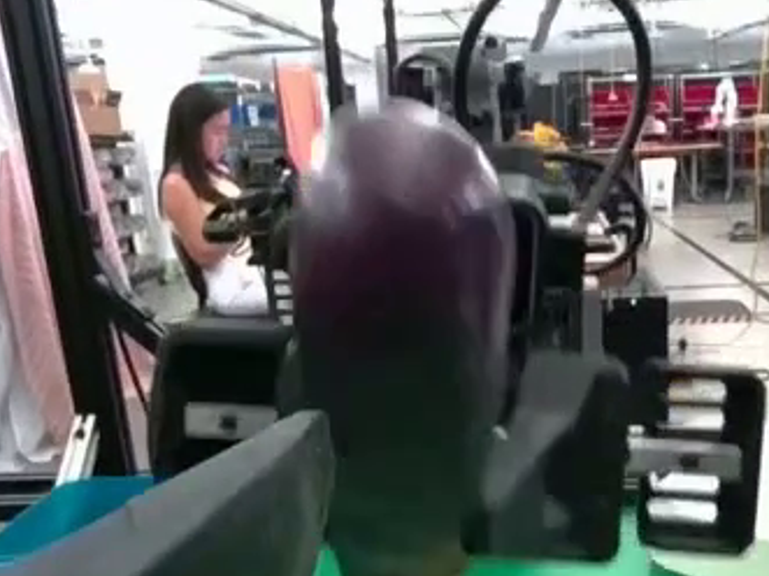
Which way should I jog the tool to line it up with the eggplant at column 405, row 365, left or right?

Left

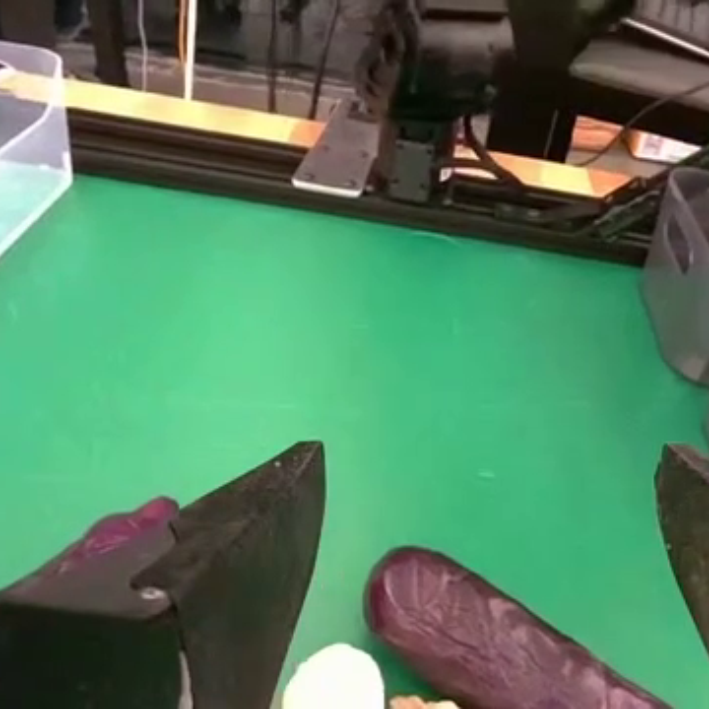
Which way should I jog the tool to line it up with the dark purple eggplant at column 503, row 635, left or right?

Right

